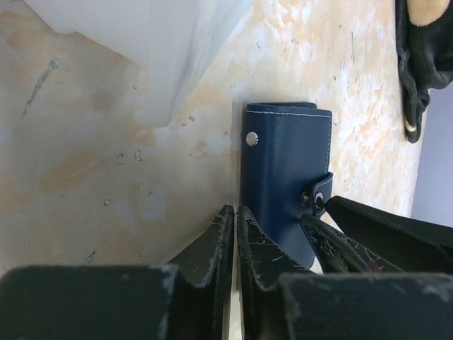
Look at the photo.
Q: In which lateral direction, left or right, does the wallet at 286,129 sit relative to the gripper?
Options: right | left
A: right
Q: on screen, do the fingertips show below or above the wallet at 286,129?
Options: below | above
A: below
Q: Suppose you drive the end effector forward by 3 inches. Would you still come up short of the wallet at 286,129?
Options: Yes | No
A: No
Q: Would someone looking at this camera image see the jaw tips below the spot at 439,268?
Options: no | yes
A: no
